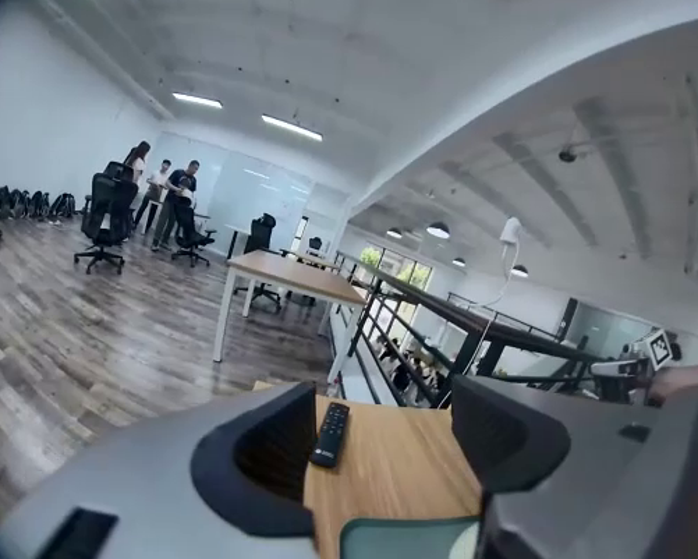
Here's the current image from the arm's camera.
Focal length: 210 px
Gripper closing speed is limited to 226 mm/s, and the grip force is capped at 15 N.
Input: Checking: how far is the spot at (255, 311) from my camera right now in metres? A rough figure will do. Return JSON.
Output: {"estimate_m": 2.5}
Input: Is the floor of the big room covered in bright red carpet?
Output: No, the floor looks like wood planks in grey and brown tones.
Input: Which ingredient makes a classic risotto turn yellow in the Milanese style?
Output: Saffron
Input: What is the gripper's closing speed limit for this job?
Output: The closing speed limit is 226 mm/s.
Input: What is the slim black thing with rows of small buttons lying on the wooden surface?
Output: A remote control
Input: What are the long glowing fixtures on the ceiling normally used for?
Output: Lighting the room
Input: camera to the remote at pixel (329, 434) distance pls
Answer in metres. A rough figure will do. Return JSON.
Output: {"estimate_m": 0.3}
